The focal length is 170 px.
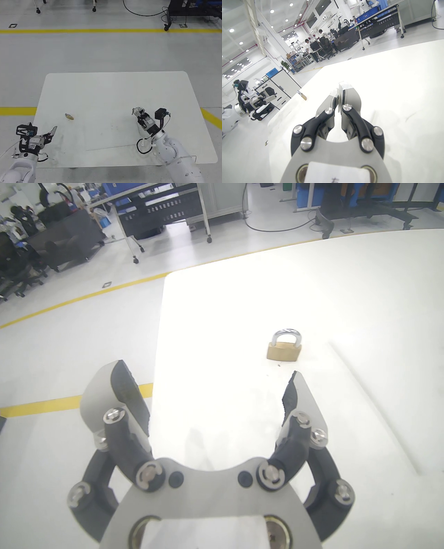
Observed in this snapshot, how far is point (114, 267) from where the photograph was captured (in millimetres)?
2323

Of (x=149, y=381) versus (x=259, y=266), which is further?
(x=149, y=381)

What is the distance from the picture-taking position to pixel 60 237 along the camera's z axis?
2.38 m

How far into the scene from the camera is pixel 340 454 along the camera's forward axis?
17.9 centimetres

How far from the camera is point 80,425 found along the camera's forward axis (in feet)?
3.56

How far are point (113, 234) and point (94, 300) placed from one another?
265.7 cm

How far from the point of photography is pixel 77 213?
239.6 cm

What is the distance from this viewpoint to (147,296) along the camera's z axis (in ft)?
5.66

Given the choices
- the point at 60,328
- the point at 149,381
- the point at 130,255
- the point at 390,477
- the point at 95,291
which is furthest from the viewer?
the point at 130,255

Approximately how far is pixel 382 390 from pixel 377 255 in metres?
0.37

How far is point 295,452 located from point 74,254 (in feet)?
13.06

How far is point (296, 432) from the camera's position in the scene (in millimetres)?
78

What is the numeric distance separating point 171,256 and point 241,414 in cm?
250.5

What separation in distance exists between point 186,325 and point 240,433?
0.23 metres

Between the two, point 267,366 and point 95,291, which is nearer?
point 267,366

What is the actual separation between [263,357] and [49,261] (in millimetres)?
4239

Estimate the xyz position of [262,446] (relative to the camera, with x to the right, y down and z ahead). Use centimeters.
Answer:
(5.7, 9.9, 20.1)

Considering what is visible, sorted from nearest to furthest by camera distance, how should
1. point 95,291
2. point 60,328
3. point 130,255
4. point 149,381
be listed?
point 149,381
point 60,328
point 95,291
point 130,255

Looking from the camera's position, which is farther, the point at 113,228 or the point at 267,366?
the point at 113,228

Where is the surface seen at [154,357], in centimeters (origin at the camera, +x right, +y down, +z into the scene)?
(-45.7, -5.9, 123.6)

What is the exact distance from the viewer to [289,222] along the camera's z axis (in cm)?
210.5

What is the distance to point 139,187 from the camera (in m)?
1.55

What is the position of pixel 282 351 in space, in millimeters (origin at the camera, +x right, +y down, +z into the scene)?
(97, -20, 239)
